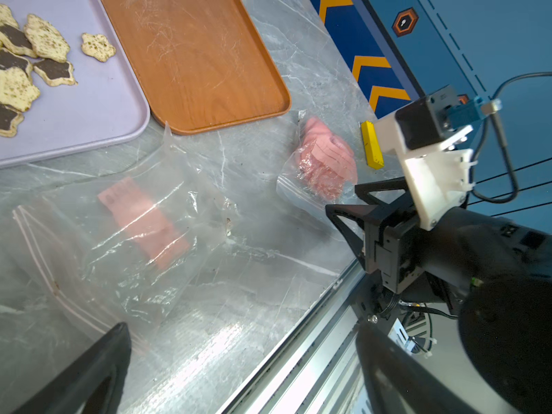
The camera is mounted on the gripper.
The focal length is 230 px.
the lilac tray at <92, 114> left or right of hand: Left
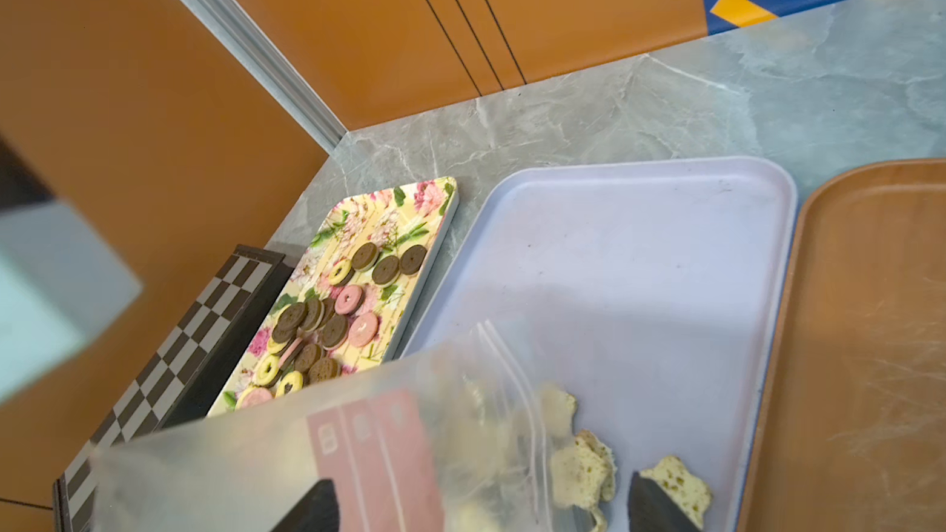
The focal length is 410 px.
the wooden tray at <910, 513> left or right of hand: Right
